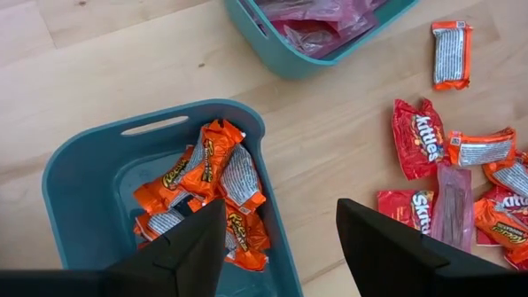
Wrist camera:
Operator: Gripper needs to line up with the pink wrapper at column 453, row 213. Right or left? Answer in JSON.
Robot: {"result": "right"}
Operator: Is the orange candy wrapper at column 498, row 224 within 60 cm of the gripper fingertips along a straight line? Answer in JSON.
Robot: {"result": true}
